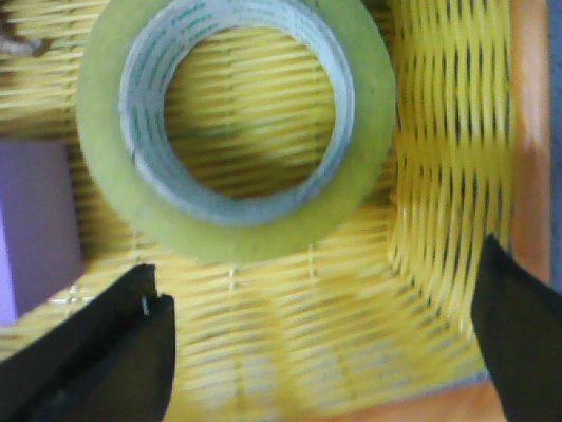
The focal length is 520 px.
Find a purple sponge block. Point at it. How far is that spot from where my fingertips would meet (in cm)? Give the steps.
Where the fingertips would meet: pixel (322, 298), depth ≈ 11.7 cm
Purple sponge block: pixel (27, 246), depth ≈ 18.6 cm
Forward = object depth - fingertip depth = 18.6 - 11.7 = 6.9 cm
Right of the fingertips ≈ -10.3 cm
Down from the fingertips ≈ 0.0 cm
Distance = √(forward² + right² + down²) = √(6.9² + (-10.3)² + 0.0²) = 12.4 cm
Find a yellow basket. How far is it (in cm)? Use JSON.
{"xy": [356, 322], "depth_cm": 21.2}
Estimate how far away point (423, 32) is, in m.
0.213
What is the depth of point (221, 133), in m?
0.232
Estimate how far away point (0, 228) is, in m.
0.173
